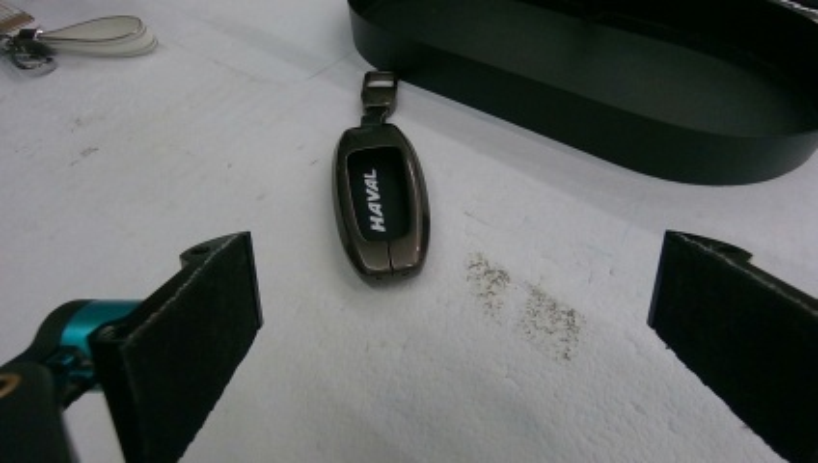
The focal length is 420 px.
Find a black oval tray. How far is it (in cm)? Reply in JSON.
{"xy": [668, 85], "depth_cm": 24.8}
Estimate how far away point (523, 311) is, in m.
0.161
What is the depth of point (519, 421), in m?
0.136
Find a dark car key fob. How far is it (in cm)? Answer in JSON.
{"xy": [379, 188], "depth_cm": 18.6}
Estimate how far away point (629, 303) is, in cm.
16.1
